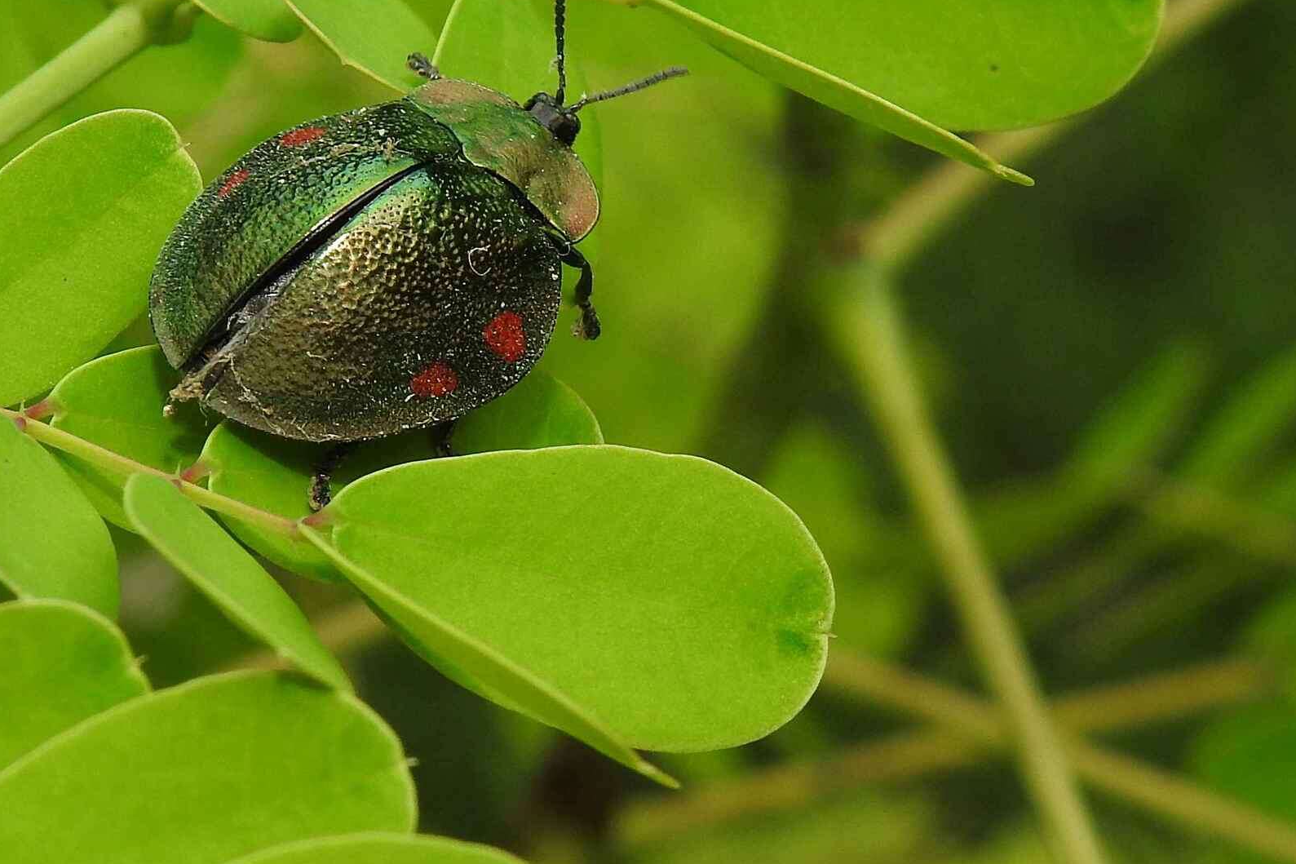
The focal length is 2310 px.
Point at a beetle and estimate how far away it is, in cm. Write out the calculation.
Pixel: (382, 263)
Opposite edges: (171, 393), (683, 73)
Span in the image = √((683 − 171)² + (393 − 73)²) = 604 px
True span ≈ 1.5 cm
Depth = focal length × true span ÷ span in the image = 2310 × 1.5 ÷ 604 = 5.7 cm
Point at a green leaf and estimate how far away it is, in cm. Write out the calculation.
Pixel: (595, 587)
Opposite edges: (320, 516), (826, 647)
Span in the image = √((826 − 320)² + (647 − 516)²) = 523 px
True span ≈ 1.1 cm
Depth = focal length × true span ÷ span in the image = 2310 × 1.1 ÷ 523 = 4.9 cm
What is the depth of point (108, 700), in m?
0.05
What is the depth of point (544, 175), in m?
0.06
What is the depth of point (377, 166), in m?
0.06
